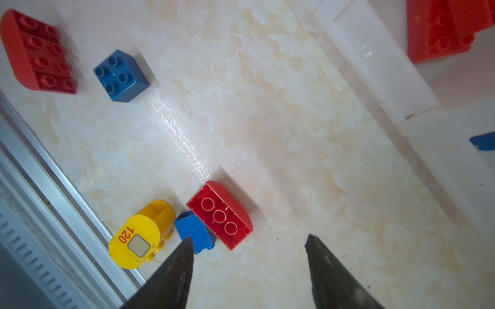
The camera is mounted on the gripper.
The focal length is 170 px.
**Question:** How much should the hand move in the plane at right angles to the fingers to point right at the blue square plastic brick at <121, 76>?
**Answer:** 116 millimeters to the left and 71 millimeters up in the gripper frame.

**Question:** Exercise: find the lateral displacement from the fingertips to the long red plastic brick at <212, 204>.
**Answer:** Probably 36 millimeters to the left.

**Question:** What is the distance between the camera and the long red plastic brick at <212, 204>?
**Answer:** The depth is 174 millimeters.

**Question:** if the hand moves 220 millimeters straight ahead, does it still fall short of the blue square plastic brick at <121, 76>
Answer yes or no.
**Answer:** no

